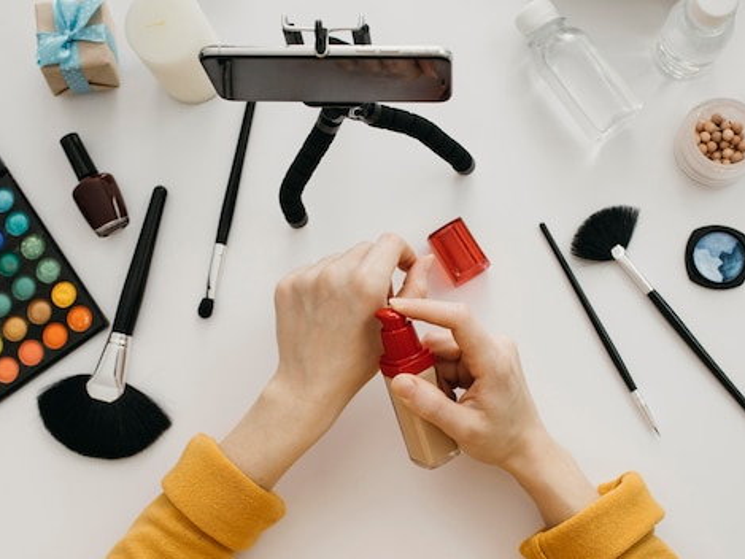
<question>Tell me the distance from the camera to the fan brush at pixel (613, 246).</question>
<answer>0.846m from the camera.</answer>
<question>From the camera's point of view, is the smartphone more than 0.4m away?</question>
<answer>Yes</answer>
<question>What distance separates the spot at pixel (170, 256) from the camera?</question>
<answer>The spot at pixel (170, 256) sits about 0.882m away.</answer>
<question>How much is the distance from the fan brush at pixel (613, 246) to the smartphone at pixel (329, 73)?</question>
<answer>Around 0.266m, point to point.</answer>
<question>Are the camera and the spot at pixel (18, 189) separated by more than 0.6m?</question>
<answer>Yes</answer>
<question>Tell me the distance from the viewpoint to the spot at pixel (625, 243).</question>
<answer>It's 0.850m away.</answer>
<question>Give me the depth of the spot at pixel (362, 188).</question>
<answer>Its depth is about 0.879m.</answer>
